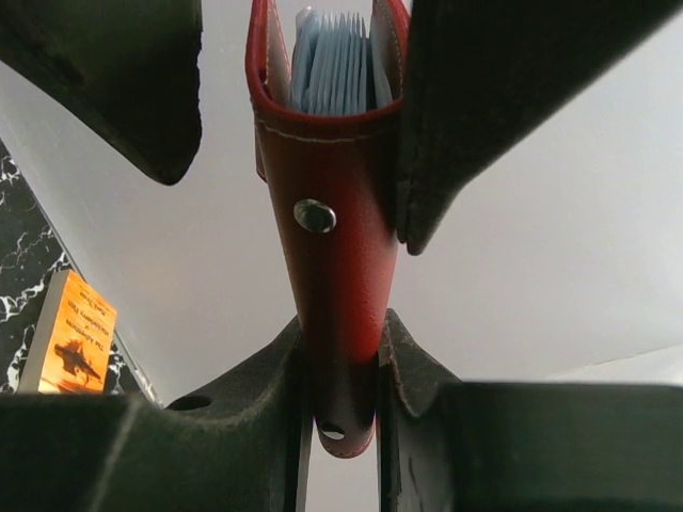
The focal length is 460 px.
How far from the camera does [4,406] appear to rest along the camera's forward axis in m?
0.034

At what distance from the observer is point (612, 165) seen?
0.643 meters

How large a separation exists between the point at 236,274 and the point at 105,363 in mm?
206

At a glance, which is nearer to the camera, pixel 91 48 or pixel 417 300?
pixel 91 48

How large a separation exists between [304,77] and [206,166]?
1.944 feet

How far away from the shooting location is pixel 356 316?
0.091 metres

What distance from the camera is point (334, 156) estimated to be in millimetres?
64

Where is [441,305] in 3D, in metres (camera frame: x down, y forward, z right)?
(0.078, 0.724, 0.158)

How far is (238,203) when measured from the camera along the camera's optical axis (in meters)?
0.657

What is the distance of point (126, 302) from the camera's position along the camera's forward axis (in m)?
0.706

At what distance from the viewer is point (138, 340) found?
73.4 centimetres

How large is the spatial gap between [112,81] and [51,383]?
0.559 m

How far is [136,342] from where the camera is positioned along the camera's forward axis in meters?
0.731

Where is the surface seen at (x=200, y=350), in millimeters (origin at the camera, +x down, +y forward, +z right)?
(150, 747, -223)

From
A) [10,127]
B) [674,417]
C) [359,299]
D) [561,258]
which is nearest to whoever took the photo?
[674,417]

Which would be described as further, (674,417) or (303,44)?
(303,44)

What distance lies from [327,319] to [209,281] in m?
0.639

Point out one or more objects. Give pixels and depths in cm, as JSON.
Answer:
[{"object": "metal snap stud", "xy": [316, 217], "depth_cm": 7.3}]
